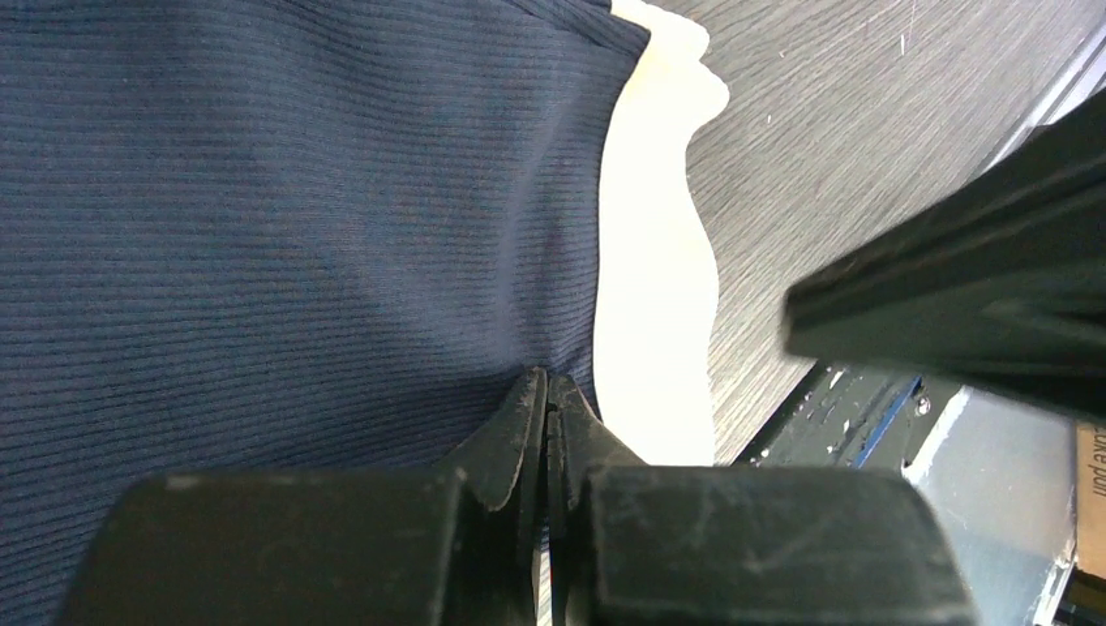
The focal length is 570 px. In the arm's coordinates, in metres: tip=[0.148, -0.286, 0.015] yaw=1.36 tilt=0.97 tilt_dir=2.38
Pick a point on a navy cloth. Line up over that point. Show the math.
Navy cloth: pixel (301, 168)
Spot straight below the gripper: (543, 384)
Error right in the image ≈ -0.060 m
Error up in the image ≈ 0.050 m
Image right, in the arm's axes = (cos(yaw), sin(yaw)) = (cos(1.36), sin(1.36)) = (0.209, 0.978)
Image up, in the arm's axes = (-sin(yaw), cos(yaw)) = (-0.978, 0.209)
Move = error right * image right + error up * image up = -0.060 * (0.209, 0.978) + 0.050 * (-0.978, 0.209) = (-0.061, -0.048) m
Goal = tip + move = (0.148, -0.286) + (-0.061, -0.048) = (0.087, -0.334) m
Length of the move = sqrt((-0.061)^2 + (-0.048)^2) = 0.078 m
Lined up before the move (within 0.02 m)? 0.078 >= 0.02, so no
